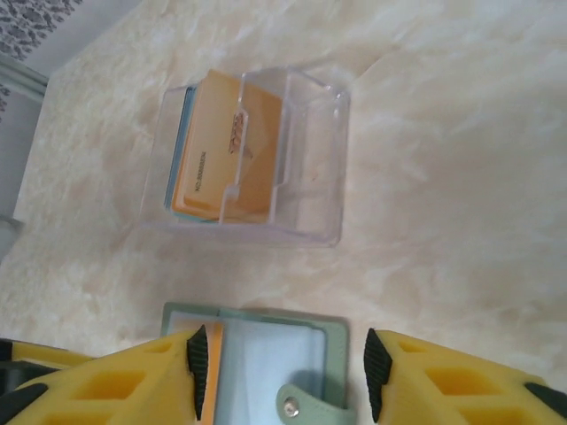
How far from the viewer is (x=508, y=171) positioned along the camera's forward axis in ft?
0.56

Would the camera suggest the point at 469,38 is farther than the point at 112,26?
No

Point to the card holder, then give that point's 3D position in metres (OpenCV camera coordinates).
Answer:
[332, 341], at (0.028, 0.071, 0.197)

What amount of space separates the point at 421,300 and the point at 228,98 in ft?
0.54

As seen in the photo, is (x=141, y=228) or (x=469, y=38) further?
(x=141, y=228)

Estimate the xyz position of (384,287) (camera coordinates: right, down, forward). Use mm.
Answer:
(55, 39, 191)

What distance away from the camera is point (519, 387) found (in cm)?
6.1

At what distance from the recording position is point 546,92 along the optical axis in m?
0.17

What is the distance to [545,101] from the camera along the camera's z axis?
0.553ft

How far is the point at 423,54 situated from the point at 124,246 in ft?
1.02

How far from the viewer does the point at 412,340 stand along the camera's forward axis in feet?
0.27

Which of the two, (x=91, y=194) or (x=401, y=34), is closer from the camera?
(x=401, y=34)

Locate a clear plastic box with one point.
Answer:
[310, 177]

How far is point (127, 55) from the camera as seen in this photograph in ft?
1.53

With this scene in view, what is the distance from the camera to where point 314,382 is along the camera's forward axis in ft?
0.63

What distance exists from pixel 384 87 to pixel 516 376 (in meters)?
0.20

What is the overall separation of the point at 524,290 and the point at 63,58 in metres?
0.75

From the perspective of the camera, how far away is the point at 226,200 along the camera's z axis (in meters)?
0.21

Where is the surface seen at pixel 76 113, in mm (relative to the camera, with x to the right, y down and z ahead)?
(-311, -154, 519)
